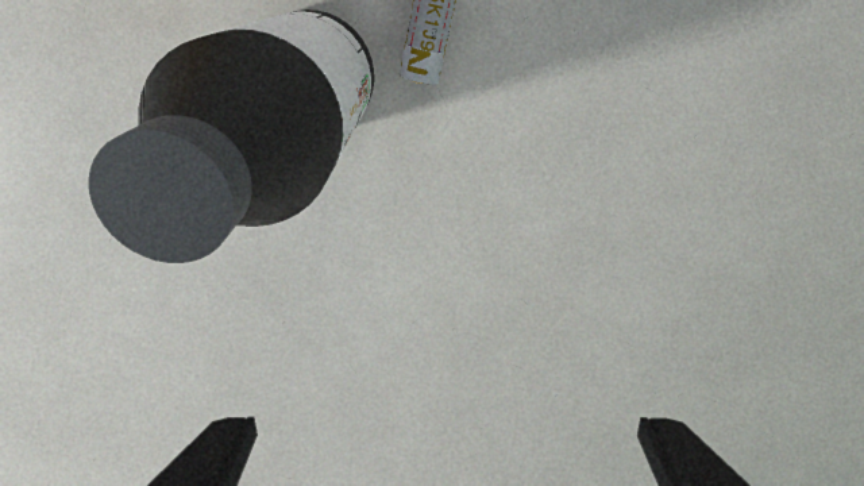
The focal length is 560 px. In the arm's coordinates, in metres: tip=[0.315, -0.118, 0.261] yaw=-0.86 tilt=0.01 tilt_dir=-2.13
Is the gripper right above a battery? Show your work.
Battery: pixel (427, 39)
Where the gripper would land: (441, 140)
Gap right in the image ≈ -0.006 m
Gap up in the image ≈ 0.048 m
Image right, in the arm's axes = (cos(yaw), sin(yaw)) = (cos(-0.86), sin(-0.86)) = (0.652, -0.758)
Image up, in the arm's axes = (-sin(yaw), cos(yaw)) = (0.758, 0.652)
Move = gap right × image right + gap up × image up = -0.006 × (0.652, -0.758) + 0.048 × (0.758, 0.652) = (0.032, 0.036) m
Target = tip + move = (0.315, -0.118) + (0.032, 0.036) = (0.347, -0.082) m
Length of the move = √(0.032² + 0.036²) = 0.048 m
Lined up (within 0.02 m)? 0.048 ≥ 0.02, so no
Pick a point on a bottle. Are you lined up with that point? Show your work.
Bottle: pixel (253, 124)
Where the gripper would land: (441, 140)
Gap right in the image ≈ -0.046 m
Gap up in the image ≈ 0.041 m
Image right, in the arm's axes = (cos(yaw), sin(yaw)) = (cos(-0.86), sin(-0.86)) = (0.652, -0.758)
Image up, in the arm's axes = (-sin(yaw), cos(yaw)) = (0.758, 0.652)
Move = gap right × image right + gap up × image up = -0.046 × (0.652, -0.758) + 0.041 × (0.758, 0.652) = (0.001, 0.062) m
Target = tip + move = (0.315, -0.118) + (0.001, 0.062) = (0.316, -0.056) m
Length of the move = √(0.001² + 0.062²) = 0.062 m
Lined up (within 0.02 m)? 0.062 ≥ 0.02, so no
